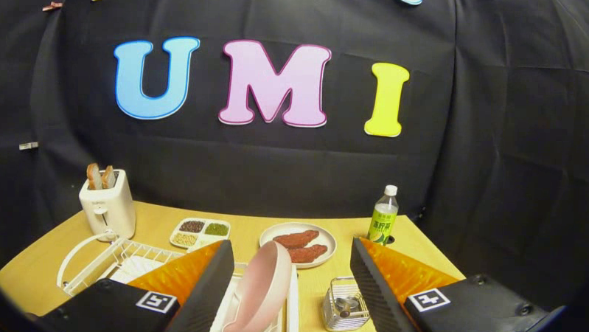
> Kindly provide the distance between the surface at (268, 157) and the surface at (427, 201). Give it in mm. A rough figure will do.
796
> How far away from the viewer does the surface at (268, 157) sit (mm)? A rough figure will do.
767
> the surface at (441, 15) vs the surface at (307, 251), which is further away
surface at (441, 15)
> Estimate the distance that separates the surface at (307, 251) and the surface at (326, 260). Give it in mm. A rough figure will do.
57
